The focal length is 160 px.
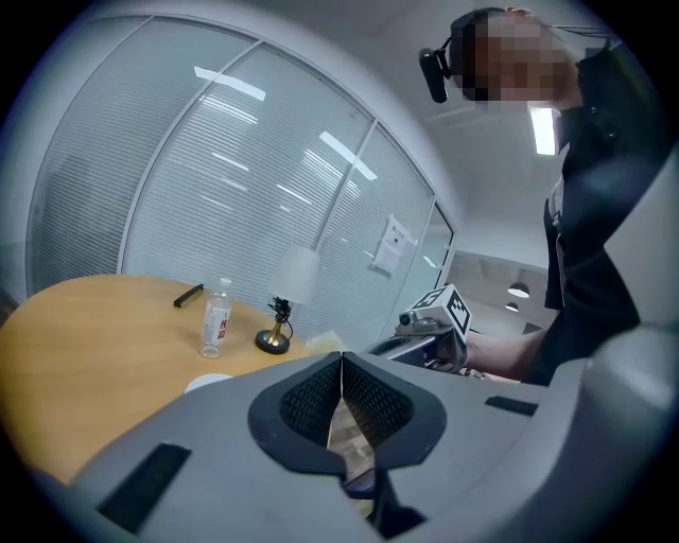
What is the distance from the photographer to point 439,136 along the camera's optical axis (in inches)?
57.66

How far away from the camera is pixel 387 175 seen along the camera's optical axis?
1.251m

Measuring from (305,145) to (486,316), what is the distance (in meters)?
3.429

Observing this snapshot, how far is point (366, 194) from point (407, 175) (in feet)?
2.060

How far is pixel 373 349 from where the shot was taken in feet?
0.662

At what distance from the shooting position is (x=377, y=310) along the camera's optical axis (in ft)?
5.021

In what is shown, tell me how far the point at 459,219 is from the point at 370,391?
3001mm

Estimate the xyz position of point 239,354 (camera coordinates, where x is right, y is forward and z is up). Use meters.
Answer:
(-0.319, 0.424, -0.261)

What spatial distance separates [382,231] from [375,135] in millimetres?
850

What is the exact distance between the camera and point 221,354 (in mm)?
381

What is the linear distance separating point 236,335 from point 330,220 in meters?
0.866

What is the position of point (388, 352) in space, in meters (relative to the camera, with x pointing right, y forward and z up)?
(0.056, 0.170, -0.093)

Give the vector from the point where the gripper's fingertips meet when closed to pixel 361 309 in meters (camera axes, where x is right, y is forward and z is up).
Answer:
(0.178, 1.298, -0.279)

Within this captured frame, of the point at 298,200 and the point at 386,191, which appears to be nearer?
the point at 298,200

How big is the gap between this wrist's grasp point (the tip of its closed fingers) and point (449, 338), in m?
0.145

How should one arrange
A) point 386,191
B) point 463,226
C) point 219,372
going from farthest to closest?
point 463,226, point 386,191, point 219,372

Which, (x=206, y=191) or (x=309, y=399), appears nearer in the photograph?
(x=309, y=399)

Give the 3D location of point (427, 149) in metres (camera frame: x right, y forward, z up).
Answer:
(1.013, 1.465, 1.448)

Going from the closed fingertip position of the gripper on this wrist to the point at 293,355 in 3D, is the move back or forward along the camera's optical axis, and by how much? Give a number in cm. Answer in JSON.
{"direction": "forward", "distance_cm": 44.5}

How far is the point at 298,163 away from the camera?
34.31 inches

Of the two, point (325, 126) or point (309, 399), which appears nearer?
point (309, 399)

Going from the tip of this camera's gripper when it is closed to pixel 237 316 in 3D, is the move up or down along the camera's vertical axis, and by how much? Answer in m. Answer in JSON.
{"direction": "down", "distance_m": 0.147}

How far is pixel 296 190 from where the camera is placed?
0.907 metres

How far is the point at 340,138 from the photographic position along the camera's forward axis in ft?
3.153

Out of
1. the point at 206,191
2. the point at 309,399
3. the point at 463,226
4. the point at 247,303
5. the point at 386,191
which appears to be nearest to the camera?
the point at 309,399

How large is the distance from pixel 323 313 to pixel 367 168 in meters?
1.196

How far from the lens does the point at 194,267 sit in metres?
0.689
